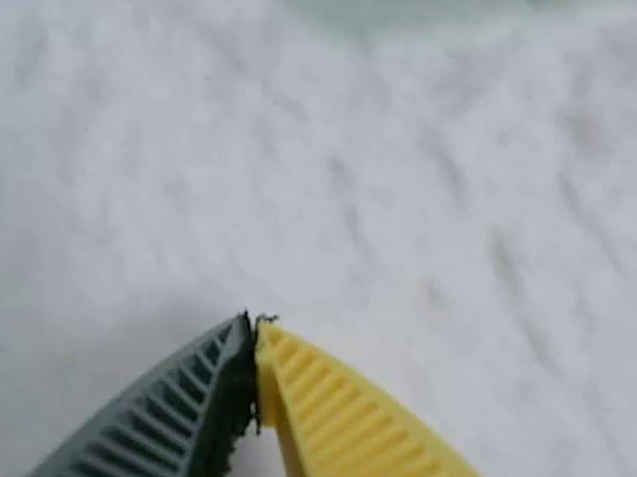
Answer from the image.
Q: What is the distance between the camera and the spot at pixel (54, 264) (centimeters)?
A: 15.6
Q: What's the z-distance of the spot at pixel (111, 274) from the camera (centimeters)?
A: 15.4
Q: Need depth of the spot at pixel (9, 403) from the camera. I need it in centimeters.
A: 15.3
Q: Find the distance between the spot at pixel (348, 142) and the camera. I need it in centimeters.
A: 15.0
